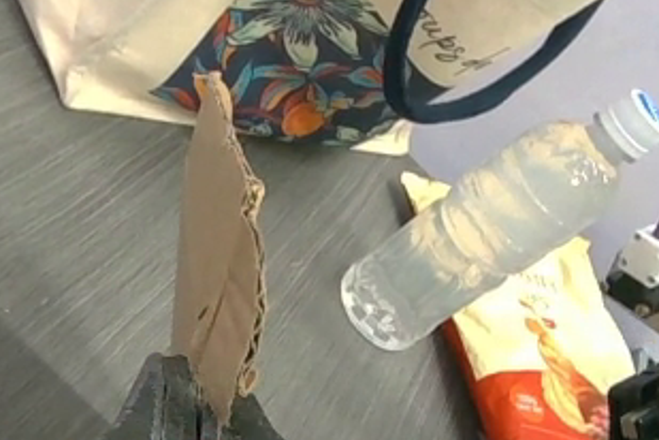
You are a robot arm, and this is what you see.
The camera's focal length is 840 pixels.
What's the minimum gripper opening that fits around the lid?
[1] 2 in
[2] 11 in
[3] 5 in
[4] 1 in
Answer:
4
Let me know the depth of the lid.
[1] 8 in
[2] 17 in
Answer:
2
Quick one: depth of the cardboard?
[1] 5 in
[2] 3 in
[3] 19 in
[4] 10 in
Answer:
1
